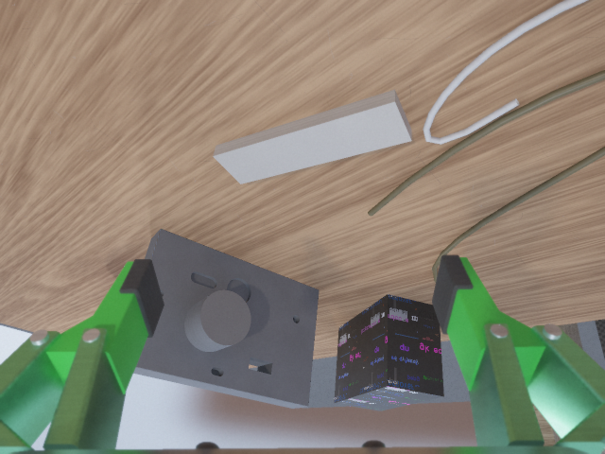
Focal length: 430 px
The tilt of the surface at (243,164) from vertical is 90 deg.
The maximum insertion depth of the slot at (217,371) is 0.9 cm.
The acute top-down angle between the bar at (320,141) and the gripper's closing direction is 27 deg.
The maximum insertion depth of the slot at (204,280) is 0.5 cm.
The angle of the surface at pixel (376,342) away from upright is 0 deg.
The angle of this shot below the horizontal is 31 deg.
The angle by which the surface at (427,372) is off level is 90 deg.
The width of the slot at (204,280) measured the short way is 1.1 cm.
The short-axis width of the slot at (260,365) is 1.1 cm.
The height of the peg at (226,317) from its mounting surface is 3.5 cm.
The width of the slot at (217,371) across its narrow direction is 0.7 cm.
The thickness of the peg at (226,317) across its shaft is 4.8 cm.
